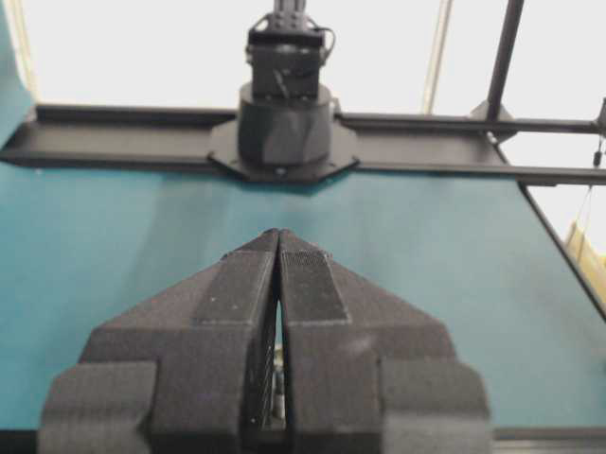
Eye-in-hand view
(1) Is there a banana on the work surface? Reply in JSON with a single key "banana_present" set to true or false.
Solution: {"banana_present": false}
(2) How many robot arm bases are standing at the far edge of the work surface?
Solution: There is one robot arm base.
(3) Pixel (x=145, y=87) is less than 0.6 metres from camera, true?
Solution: No.
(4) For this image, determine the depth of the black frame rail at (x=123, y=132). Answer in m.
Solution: 0.918 metres.
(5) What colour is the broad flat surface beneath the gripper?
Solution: Blue-green (teal)
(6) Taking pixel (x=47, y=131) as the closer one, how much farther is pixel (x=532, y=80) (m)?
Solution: 0.534 metres.
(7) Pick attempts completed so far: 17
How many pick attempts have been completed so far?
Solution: So far, 17 pick attempts have been completed.
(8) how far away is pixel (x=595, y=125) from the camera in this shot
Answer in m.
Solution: 0.922 metres.
